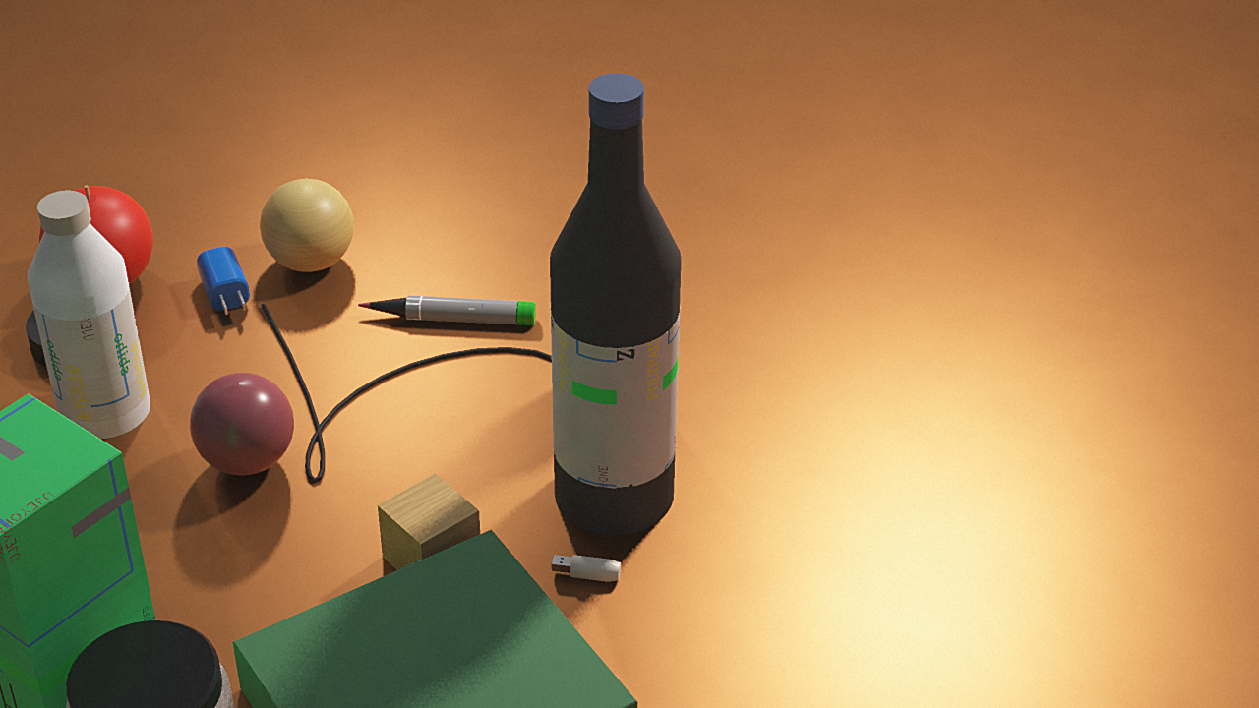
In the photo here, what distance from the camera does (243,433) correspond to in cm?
126.0

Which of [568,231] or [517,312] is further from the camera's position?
[517,312]

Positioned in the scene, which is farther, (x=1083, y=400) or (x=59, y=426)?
(x=1083, y=400)

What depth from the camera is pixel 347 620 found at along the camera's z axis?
115.1 cm

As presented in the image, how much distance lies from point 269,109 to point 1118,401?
712mm

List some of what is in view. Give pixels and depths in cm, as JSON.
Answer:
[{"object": "marker", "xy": [458, 310], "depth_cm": 141.4}]

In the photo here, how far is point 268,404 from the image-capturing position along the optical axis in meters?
1.269

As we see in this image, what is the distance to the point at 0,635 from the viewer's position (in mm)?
1014

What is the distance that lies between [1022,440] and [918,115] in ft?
1.286

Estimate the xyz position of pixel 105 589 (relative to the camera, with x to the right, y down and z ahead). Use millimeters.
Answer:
(-264, 119, 1027)

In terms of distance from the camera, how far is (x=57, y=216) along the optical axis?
123.5 cm

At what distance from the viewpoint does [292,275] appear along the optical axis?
1.465 metres

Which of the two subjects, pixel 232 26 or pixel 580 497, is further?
pixel 232 26

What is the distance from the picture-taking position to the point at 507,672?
1.122 metres

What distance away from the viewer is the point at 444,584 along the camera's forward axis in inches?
46.19

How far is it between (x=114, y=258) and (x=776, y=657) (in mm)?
480

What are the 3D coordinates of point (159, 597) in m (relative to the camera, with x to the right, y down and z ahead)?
(-0.281, 0.146, 1.219)

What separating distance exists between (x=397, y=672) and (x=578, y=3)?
2.665 feet
